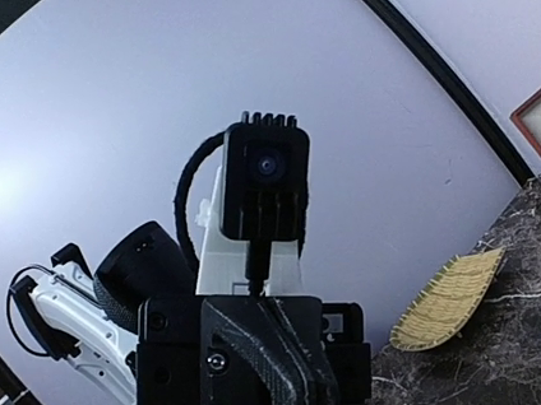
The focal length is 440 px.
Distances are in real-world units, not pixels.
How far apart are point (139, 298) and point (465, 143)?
0.773 meters

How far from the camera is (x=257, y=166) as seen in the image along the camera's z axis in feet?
0.598

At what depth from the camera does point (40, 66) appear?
0.728 metres

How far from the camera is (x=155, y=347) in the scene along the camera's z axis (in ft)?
0.550

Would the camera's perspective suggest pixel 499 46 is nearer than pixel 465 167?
Yes

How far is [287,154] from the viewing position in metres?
0.184

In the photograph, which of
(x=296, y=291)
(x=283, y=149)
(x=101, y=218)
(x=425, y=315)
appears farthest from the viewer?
(x=101, y=218)

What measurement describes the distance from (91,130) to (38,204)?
0.161 metres

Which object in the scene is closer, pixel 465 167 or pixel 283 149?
pixel 283 149

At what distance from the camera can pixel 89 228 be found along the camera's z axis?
71.3 cm

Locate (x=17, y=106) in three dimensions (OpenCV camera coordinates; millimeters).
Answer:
(-475, -180, 715)

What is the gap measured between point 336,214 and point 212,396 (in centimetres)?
64.0

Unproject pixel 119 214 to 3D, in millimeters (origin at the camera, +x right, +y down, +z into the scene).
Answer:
(-260, 20, 723)

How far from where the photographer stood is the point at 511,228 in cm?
67.9

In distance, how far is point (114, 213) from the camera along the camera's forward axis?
72.2 cm

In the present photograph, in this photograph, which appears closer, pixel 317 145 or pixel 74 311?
pixel 74 311

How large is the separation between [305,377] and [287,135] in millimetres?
108

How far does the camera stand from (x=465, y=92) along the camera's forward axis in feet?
2.662

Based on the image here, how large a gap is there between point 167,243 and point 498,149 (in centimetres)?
79.3

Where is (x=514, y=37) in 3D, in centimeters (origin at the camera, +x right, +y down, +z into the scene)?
(40.2, -27.9, 61.4)

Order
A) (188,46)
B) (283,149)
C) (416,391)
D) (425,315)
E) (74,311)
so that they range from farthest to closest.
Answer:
1. (188,46)
2. (425,315)
3. (416,391)
4. (74,311)
5. (283,149)

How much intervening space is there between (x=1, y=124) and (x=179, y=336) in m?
0.742

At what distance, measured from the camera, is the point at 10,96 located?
714 millimetres
